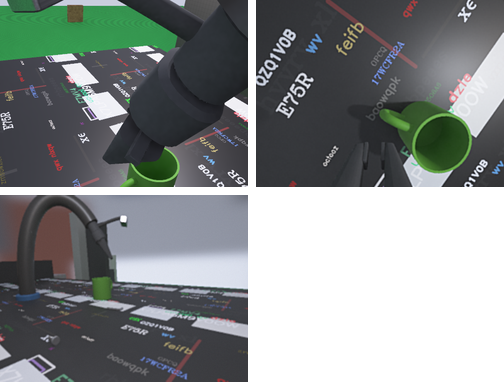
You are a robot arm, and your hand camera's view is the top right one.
The distance between the lens and the mug near (434, 138) is three hundred millimetres.
As far as I can tell, the surface at (344, 62) is two hundred seventy-five millimetres from the camera.
As far as I can tell, the surface at (399, 141) is two hundred ninety-nine millimetres from the camera.
The distance between the lens and the surface at (447, 75) is two hundred ninety-four millimetres.
Relative to the camera, the surface at (468, 103) sits at a depth of three hundred four millimetres.
